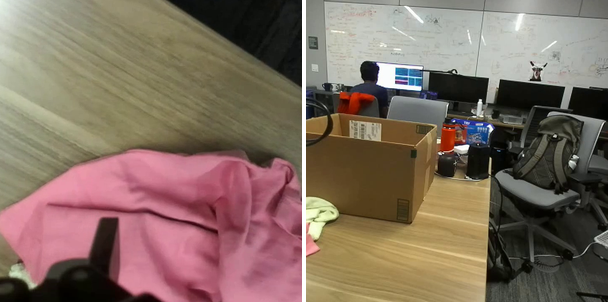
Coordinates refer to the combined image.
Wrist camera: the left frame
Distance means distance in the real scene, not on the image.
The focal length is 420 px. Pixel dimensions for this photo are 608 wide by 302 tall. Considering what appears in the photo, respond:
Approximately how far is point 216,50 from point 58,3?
114 millimetres

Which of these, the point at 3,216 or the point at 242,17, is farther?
the point at 242,17

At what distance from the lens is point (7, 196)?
0.31 meters

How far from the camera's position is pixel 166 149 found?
0.32 m

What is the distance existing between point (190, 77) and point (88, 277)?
22.1cm

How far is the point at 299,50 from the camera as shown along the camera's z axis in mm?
1007

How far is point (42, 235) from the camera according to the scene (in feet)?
1.02

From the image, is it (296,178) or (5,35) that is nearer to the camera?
(5,35)

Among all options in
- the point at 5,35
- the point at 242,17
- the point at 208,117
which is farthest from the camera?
the point at 242,17

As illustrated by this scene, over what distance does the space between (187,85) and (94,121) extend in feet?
0.24

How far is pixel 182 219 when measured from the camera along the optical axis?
0.31m

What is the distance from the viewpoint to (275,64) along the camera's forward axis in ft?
3.30

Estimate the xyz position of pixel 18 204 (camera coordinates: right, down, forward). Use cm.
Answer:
(-9.7, 3.9, 30.9)

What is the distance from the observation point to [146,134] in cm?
31.4

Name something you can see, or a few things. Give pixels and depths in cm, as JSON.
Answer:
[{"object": "pink garment", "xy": [180, 258], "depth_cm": 31.8}]

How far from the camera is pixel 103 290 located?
0.348ft

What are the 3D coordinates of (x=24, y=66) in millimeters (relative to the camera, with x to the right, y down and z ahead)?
(-87, -58, 295)

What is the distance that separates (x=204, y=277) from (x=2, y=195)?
165 millimetres
